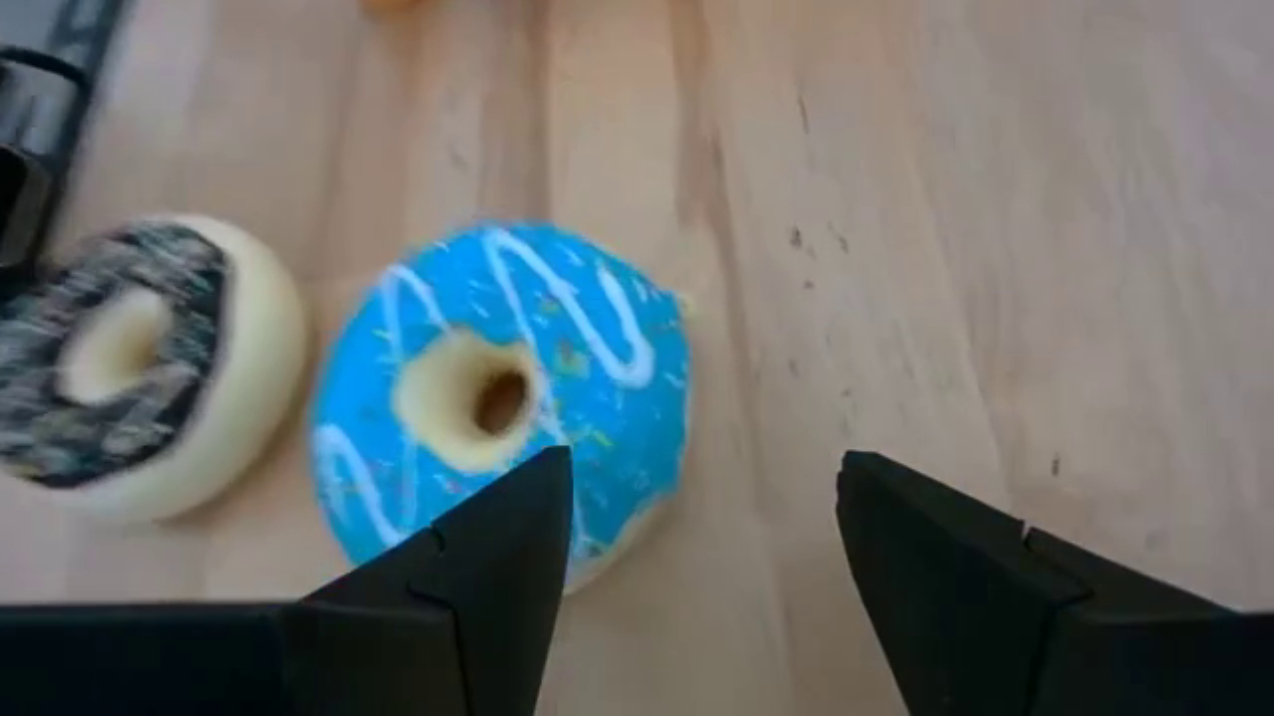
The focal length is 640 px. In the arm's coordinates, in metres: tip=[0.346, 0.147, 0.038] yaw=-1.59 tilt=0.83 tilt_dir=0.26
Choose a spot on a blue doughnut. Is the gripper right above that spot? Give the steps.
Blue doughnut: pixel (498, 398)
Going straight down, the gripper lands at: (730, 504)
Offset right in the picture ≈ -0.049 m
Offset up in the picture ≈ 0.024 m
Picture right, in the arm's axes = (cos(yaw), sin(yaw)) = (cos(-1.59), sin(-1.59)) = (-0.019, -1.000)
Picture up, in the arm's axes = (-sin(yaw), cos(yaw)) = (1.000, -0.019)
Move = offset right × picture right + offset up × picture up = -0.049 × (-0.019, -1.000) + 0.024 × (1.000, -0.019) = (0.025, 0.049) m
Goal = tip + move = (0.346, 0.147) + (0.025, 0.049) = (0.371, 0.196) m
Length of the move = √(0.025² + 0.049²) = 0.055 m
Lined up (within 0.02 m)? 0.055 ≥ 0.02, so no
